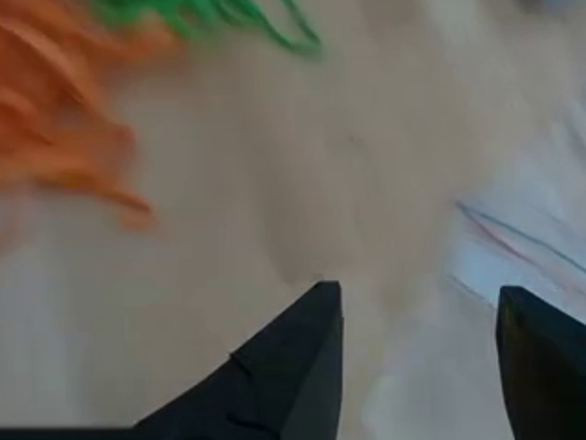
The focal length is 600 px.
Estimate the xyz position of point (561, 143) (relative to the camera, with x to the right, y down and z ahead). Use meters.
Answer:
(0.154, -0.044, 0.325)

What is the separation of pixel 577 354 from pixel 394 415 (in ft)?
0.63

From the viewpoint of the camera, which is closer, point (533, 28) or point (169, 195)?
point (169, 195)

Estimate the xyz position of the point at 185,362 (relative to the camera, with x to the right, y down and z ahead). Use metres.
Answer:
(-0.041, 0.056, 0.240)

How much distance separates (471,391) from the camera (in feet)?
0.87

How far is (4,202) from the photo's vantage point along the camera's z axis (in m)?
0.24

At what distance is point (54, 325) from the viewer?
234mm

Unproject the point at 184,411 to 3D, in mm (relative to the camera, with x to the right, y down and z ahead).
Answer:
(-11, 20, 65)

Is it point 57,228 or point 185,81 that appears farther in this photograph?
point 185,81

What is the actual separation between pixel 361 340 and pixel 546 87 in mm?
194

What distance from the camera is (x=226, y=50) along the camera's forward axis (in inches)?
11.44

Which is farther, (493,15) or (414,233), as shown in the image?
(493,15)

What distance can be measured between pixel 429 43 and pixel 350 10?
0.05 metres

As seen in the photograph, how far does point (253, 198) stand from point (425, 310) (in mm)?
94

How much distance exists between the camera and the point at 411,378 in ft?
0.85

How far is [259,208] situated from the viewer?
26.9 centimetres

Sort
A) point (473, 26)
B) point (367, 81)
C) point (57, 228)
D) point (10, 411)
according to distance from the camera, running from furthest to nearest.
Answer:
1. point (473, 26)
2. point (367, 81)
3. point (57, 228)
4. point (10, 411)

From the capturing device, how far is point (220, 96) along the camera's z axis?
11.09 inches

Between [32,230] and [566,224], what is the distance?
25.7 cm

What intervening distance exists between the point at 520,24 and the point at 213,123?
0.20m

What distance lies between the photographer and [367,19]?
0.32 metres

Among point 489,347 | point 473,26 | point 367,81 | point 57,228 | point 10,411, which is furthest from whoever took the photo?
point 473,26

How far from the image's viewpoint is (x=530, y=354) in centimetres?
8.2
